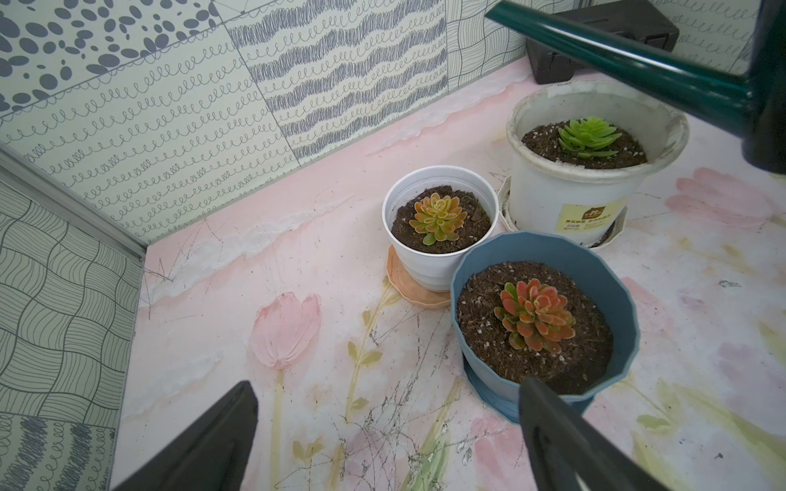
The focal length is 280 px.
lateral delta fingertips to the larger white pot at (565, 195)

0.194 m to the right.

